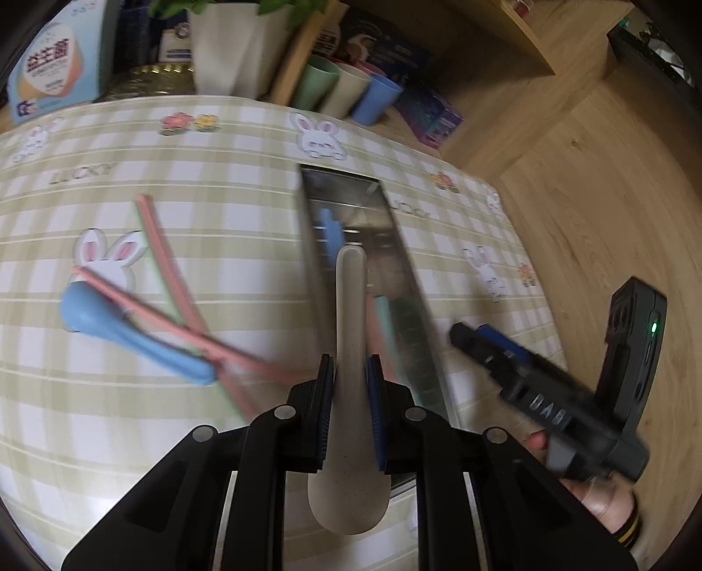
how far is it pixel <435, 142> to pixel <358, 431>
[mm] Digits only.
650
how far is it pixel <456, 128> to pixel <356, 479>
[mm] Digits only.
685
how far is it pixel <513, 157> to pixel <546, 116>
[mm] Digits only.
145
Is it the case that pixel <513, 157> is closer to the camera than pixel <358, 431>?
no
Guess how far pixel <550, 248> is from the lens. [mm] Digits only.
465
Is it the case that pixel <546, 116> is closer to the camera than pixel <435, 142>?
yes
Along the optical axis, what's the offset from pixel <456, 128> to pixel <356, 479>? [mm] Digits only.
-429
